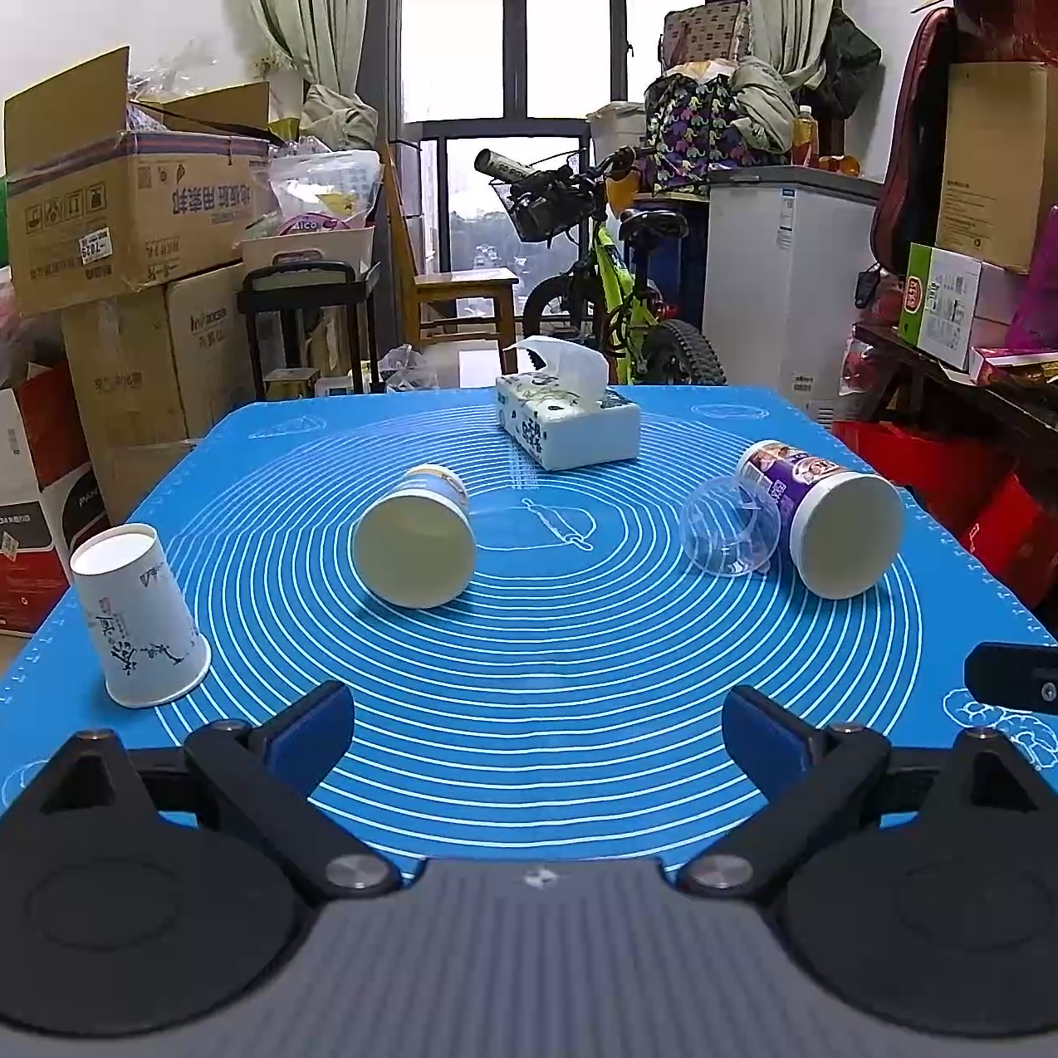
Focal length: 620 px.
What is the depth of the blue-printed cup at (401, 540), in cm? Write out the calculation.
Actual size ≈ 6.8 cm
Opposite edges: (350, 549), (471, 529)
Size in pixels = √((471 − 350)² + (549 − 529)²) = 123 px
Distance from the camera = focal length × actual size / size in pixels = 620 × 6.8 / 123 = 34.3 cm
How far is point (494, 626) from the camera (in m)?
0.34
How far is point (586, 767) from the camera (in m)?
0.25
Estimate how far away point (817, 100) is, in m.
1.48
